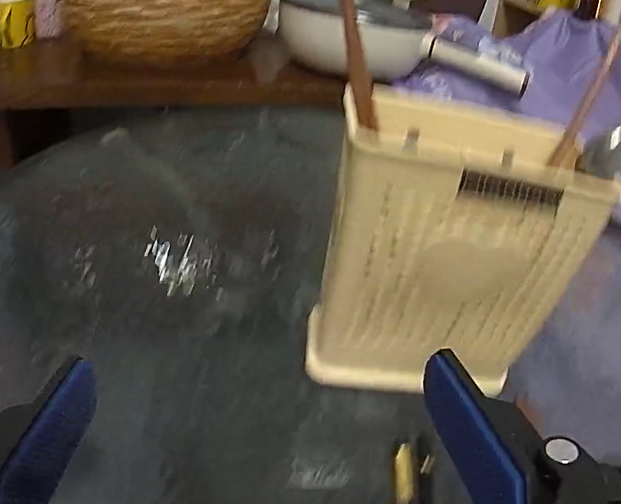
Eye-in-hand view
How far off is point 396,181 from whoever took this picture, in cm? 19.4 cm
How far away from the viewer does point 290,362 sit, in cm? 29.0 cm
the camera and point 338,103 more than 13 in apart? yes
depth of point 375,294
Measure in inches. 9.4 in
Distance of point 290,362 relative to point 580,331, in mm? 250 mm
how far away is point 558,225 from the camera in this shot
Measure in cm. 20.4 cm
